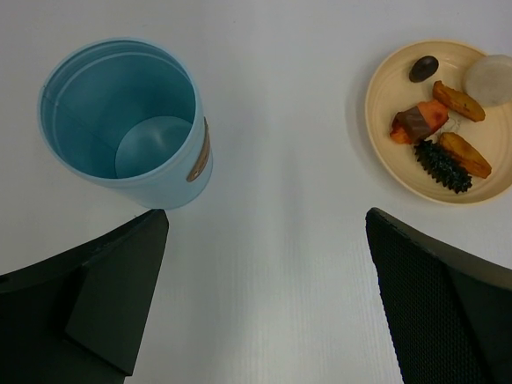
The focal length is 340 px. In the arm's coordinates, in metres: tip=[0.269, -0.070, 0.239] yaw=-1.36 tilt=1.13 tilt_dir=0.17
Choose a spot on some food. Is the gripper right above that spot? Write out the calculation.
Food: at (464, 152)
Spot straight below the gripper: (247, 245)
Offset right in the picture ≈ 0.241 m
Offset up in the picture ≈ 0.102 m
Picture right, in the arm's axes = (cos(yaw), sin(yaw)) = (cos(-1.36), sin(-1.36)) = (0.209, -0.978)
Picture up, in the arm's axes = (-sin(yaw), cos(yaw)) = (0.978, 0.209)
Move = offset right * picture right + offset up * picture up = 0.241 * (0.209, -0.978) + 0.102 * (0.978, 0.209) = (0.150, -0.214) m
Target = tip + move = (0.269, -0.070) + (0.150, -0.214) = (0.419, -0.284) m
Distance to move = sqrt(0.150^2 + (-0.214)^2) = 0.261 m
Lined up (within 0.02 m)? 0.261 >= 0.02, so no
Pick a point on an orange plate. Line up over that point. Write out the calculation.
Orange plate: at (389, 151)
Spot straight below the gripper: (247, 245)
Offset right in the picture ≈ 0.161 m
Offset up in the picture ≈ 0.106 m
Picture right, in the arm's axes = (cos(yaw), sin(yaw)) = (cos(-1.36), sin(-1.36)) = (0.209, -0.978)
Picture up, in the arm's axes = (-sin(yaw), cos(yaw)) = (0.978, 0.209)
Move = offset right * picture right + offset up * picture up = 0.161 * (0.209, -0.978) + 0.106 * (0.978, 0.209) = (0.137, -0.135) m
Target = tip + move = (0.269, -0.070) + (0.137, -0.135) = (0.406, -0.205) m
Distance to move = sqrt(0.137^2 + (-0.135)^2) = 0.192 m
Lined up before the move (within 0.02 m)? 0.192 >= 0.02, so no
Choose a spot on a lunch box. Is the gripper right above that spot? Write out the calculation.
Lunch box: at (125, 124)
Spot straight below the gripper: (247, 245)
Offset right in the picture ≈ -0.127 m
Offset up in the picture ≈ 0.117 m
Picture right, in the arm's axes = (cos(yaw), sin(yaw)) = (cos(-1.36), sin(-1.36)) = (0.209, -0.978)
Picture up, in the arm's axes = (-sin(yaw), cos(yaw)) = (0.978, 0.209)
Move = offset right * picture right + offset up * picture up = -0.127 * (0.209, -0.978) + 0.117 * (0.978, 0.209) = (0.088, 0.149) m
Target = tip + move = (0.269, -0.070) + (0.088, 0.149) = (0.357, 0.079) m
Distance to move = sqrt(0.088^2 + 0.149^2) = 0.173 m
Lined up (within 0.02 m)? 0.173 >= 0.02, so no
